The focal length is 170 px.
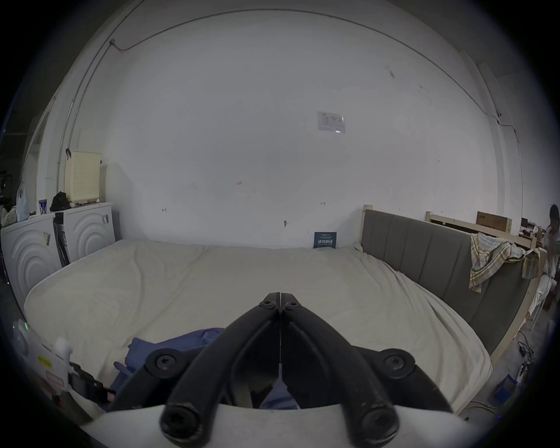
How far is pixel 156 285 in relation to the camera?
546mm

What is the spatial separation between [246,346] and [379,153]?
4.918 feet

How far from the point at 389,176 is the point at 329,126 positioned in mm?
651

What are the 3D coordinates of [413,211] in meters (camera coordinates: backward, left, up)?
(-1.228, -1.249, 0.124)

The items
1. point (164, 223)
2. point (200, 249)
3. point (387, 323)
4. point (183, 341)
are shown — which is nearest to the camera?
point (183, 341)

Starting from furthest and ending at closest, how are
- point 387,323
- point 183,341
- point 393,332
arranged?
point 387,323 > point 393,332 > point 183,341

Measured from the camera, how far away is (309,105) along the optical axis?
1045 millimetres

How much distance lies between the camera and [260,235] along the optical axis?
1.202 metres

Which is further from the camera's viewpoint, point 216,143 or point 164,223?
point 164,223

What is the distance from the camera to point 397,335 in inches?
13.26

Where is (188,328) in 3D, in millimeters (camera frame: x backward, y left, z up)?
(-377, 270, -306)

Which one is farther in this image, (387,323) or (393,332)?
(387,323)

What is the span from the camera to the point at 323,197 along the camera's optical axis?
1.178 meters

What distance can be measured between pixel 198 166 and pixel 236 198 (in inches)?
15.30

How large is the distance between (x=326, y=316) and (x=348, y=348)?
19.71 inches

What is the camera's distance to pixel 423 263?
1.695 feet

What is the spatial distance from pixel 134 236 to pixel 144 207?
318 mm

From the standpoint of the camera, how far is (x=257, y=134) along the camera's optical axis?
1.074 metres

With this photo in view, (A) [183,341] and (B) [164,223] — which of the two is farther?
(B) [164,223]

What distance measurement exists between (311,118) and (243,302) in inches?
49.02

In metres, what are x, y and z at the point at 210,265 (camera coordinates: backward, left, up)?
(-0.805, 0.365, -0.218)

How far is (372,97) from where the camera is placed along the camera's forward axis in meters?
1.033

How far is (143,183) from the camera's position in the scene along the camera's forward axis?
3.552 ft
